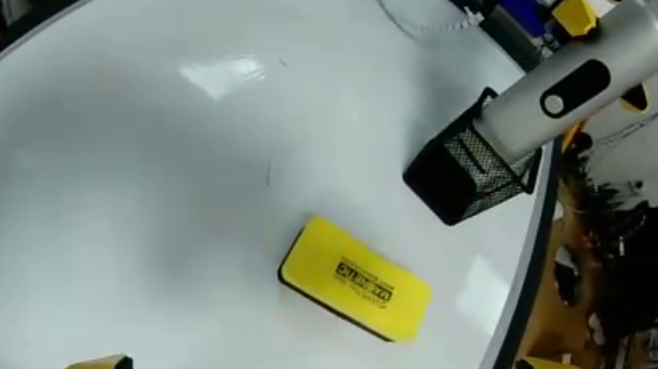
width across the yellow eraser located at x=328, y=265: 0.051 m.
